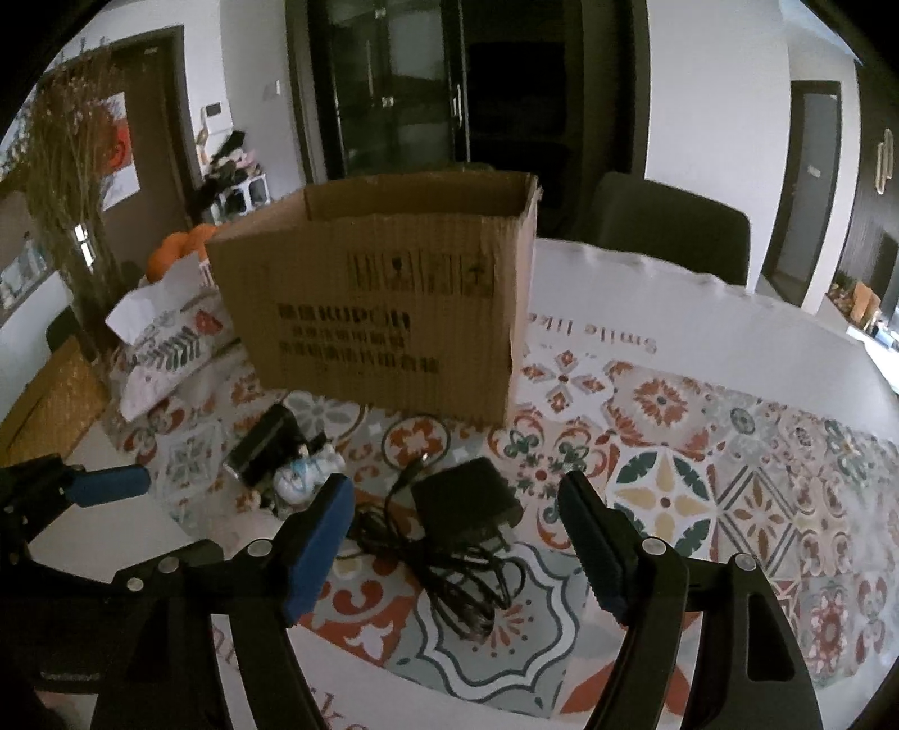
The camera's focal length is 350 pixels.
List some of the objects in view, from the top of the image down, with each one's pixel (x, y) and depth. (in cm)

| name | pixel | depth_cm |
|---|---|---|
| dark chair | [697, 233] | 53.0 |
| orange fruit | [197, 238] | 39.2 |
| cardboard box | [409, 292] | 18.4 |
| white patterned bag | [178, 343] | 29.1 |
| small white figurine | [297, 483] | 19.8 |
| black power adapter | [466, 504] | 17.7 |

